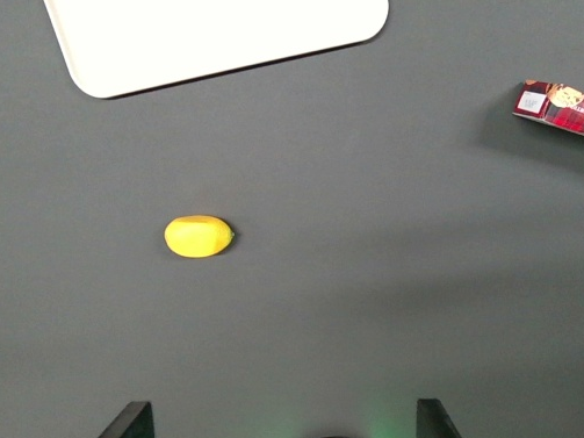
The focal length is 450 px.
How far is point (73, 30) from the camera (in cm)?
51.0
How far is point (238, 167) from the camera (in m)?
0.56
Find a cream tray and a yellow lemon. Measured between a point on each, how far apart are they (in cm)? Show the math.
Cream tray: pixel (211, 26), depth ~ 50.2 cm
Yellow lemon: pixel (197, 235), depth ~ 56.2 cm
Difference in the image plane ~ 23.4 cm
Depth difference = 56.2 - 50.2 = 6.0 cm
Total distance = sqrt(difference in the image plane**2 + depth difference**2) = sqrt(23.4**2 + 6.0**2) = 24.2 cm
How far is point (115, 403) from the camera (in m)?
0.67
